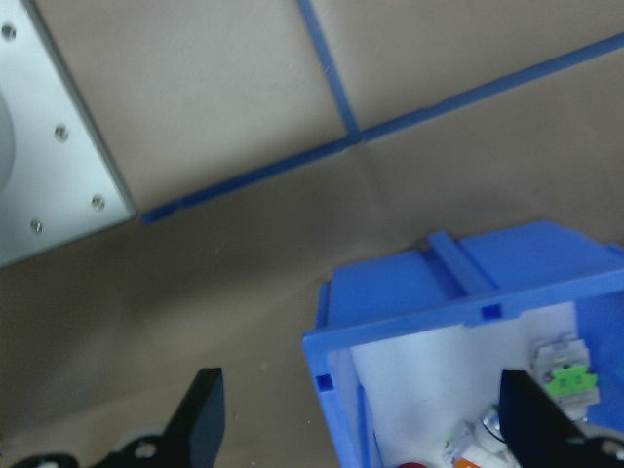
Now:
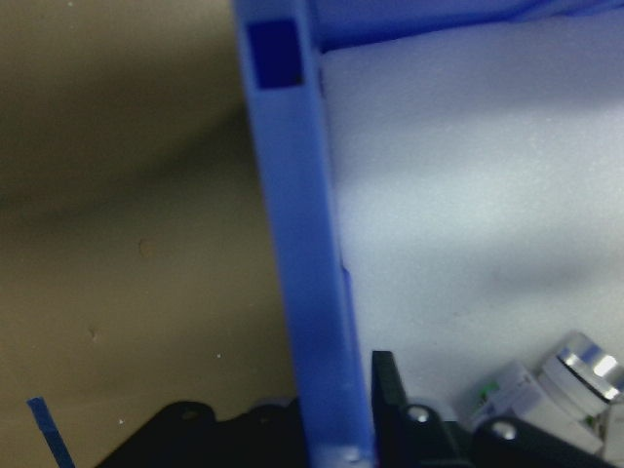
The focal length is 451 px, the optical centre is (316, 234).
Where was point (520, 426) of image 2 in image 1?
on the gripper
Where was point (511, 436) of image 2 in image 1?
on the gripper
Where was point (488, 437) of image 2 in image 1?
on the gripper
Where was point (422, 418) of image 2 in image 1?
on the gripper
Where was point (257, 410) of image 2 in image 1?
on the gripper
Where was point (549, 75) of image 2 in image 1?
out of view
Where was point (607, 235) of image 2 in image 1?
out of view
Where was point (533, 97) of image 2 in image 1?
out of view
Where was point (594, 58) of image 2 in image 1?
out of view
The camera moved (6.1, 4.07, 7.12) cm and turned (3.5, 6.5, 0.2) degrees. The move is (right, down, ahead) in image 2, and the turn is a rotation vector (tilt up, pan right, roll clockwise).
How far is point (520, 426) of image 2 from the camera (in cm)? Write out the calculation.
In image 1: it moves with the camera, so can't triangulate
Depth by eye ≈ 10.6 cm
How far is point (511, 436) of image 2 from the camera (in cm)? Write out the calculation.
In image 1: it moves with the camera, so can't triangulate
Depth by eye ≈ 10.2 cm
